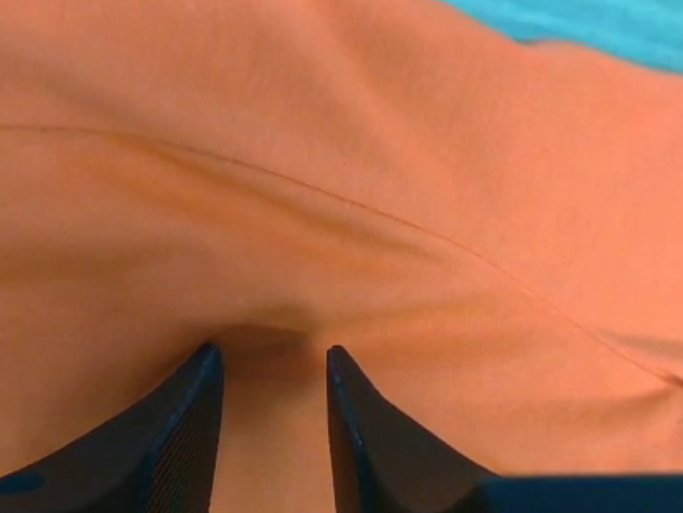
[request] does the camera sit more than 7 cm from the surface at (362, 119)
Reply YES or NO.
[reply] YES
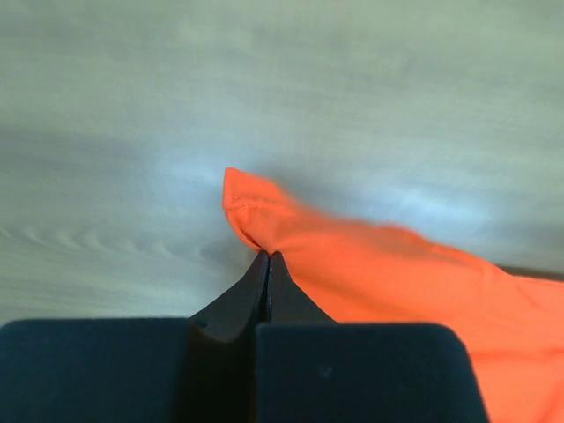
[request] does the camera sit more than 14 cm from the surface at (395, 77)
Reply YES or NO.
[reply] YES
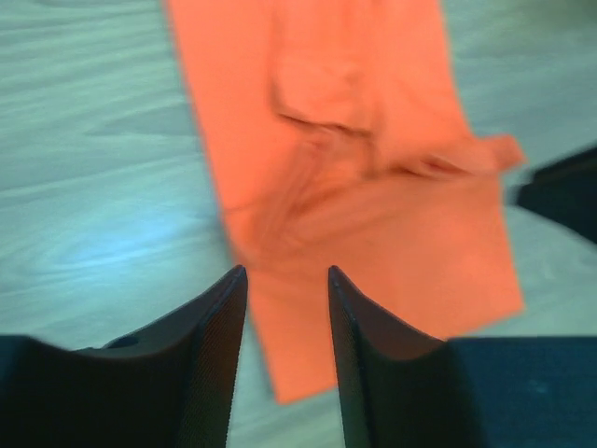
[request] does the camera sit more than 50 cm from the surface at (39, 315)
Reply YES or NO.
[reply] NO
